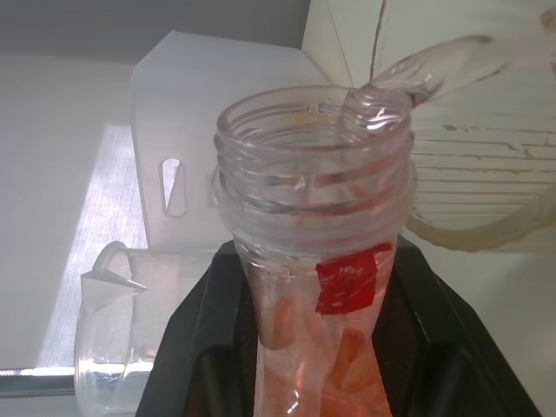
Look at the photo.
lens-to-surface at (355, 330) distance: 65mm
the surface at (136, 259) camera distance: 355mm
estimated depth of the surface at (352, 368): 72mm
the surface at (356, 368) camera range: 72mm
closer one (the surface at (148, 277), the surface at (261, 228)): the surface at (261, 228)
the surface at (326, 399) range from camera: 76mm
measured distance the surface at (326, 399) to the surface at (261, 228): 45mm
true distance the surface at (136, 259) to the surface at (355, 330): 333mm
